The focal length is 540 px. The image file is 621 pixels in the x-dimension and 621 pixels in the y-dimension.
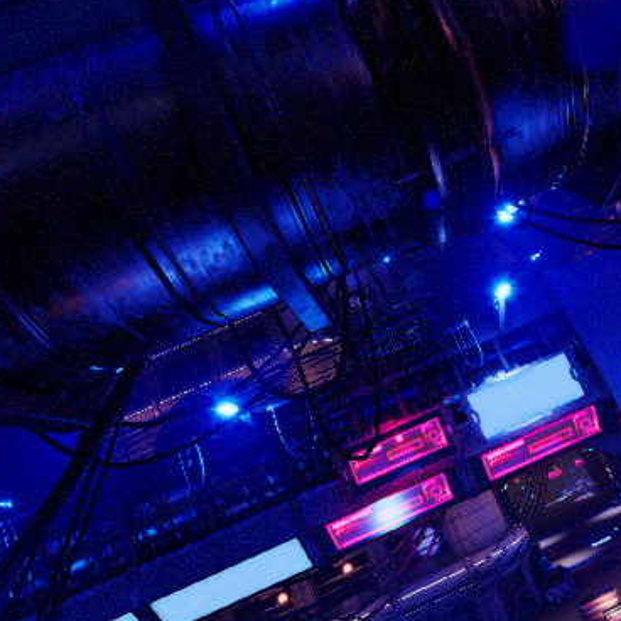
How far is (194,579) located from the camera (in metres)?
17.1

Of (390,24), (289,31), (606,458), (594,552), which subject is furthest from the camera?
(606,458)

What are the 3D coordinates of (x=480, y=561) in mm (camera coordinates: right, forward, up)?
(10268, 32816, -14611)

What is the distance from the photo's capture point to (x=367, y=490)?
53.5 feet

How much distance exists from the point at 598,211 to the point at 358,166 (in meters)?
31.1

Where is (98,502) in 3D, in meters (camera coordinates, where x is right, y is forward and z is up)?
(-6.17, 18.22, -5.59)

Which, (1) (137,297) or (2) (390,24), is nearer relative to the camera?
(2) (390,24)

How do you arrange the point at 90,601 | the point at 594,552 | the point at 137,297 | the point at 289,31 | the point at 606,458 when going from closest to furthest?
the point at 289,31 → the point at 137,297 → the point at 90,601 → the point at 594,552 → the point at 606,458

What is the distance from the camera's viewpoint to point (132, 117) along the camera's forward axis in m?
2.44

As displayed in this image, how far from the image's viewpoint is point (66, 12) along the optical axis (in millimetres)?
3129

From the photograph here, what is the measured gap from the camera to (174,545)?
18101mm

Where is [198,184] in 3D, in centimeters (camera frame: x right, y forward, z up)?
(-49, 246, 58)

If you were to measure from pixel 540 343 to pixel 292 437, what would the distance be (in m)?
8.42

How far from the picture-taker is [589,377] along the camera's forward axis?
15.8 meters

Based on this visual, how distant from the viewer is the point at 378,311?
49.8 metres

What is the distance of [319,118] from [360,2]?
0.55 metres

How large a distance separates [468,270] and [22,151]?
1520 inches

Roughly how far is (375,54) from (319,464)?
15913 mm

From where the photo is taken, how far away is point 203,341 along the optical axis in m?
44.7

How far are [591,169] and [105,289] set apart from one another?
9.01 ft

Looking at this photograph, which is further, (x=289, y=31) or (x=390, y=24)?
(x=289, y=31)

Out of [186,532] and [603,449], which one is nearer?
[186,532]

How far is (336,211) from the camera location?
8.52 ft
